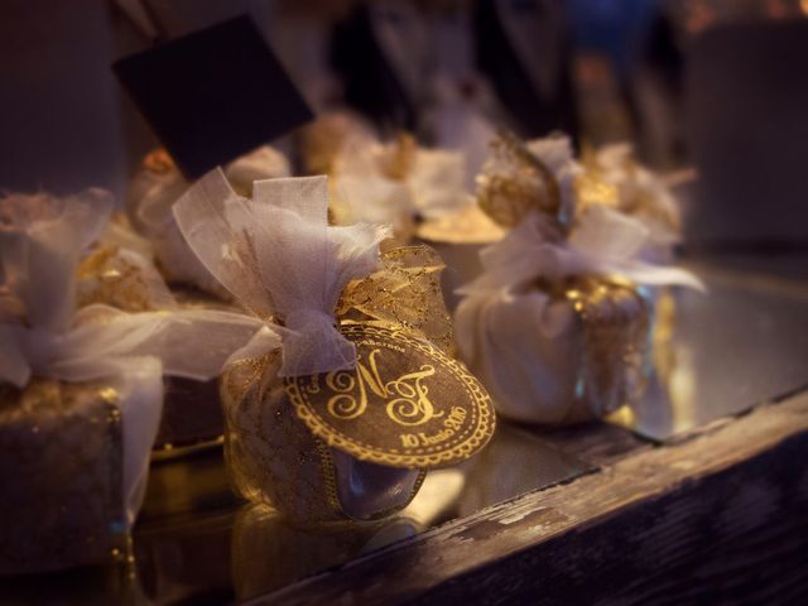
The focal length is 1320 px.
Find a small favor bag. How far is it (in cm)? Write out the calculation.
Pixel: (331, 356)
Edges: (220, 172), (402, 505)
Span in pixels = √((402 − 220)² + (505 − 172)²) = 379 px
Real span ≈ 11.2 cm
Distance = focal length × real span / span in pixels = 1320 × 11.2 / 379 = 39.0 cm
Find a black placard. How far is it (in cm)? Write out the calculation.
Pixel: (213, 94)
Edges: (120, 81), (307, 106)
Span in pixels = √((307 − 120)² + (106 − 81)²) = 189 px
Real span ≈ 6.7 cm
Distance = focal length × real span / span in pixels = 1320 × 6.7 / 189 = 46.8 cm
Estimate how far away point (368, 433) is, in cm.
36.7
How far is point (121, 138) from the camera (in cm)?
51.0
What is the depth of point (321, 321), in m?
0.39
